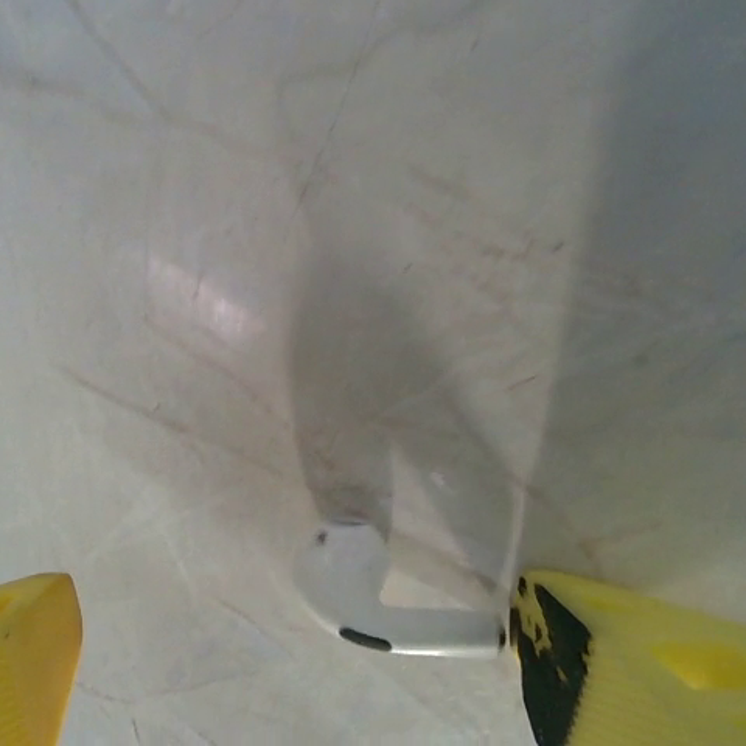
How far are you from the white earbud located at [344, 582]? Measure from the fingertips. About 14 millimetres.
